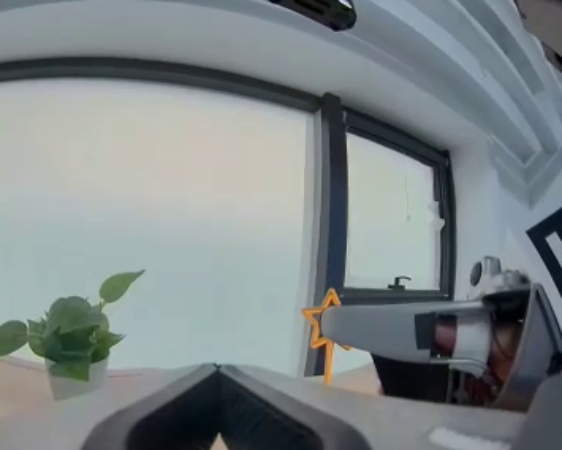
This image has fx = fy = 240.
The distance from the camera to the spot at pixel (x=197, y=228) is 79.5 cm.
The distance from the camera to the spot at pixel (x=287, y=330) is 90.2 cm.
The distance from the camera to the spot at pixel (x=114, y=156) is 69.7 cm.
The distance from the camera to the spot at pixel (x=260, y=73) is 88.8 cm.
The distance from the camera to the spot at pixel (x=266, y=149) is 95.2 cm.
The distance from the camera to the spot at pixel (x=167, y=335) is 70.5 cm.
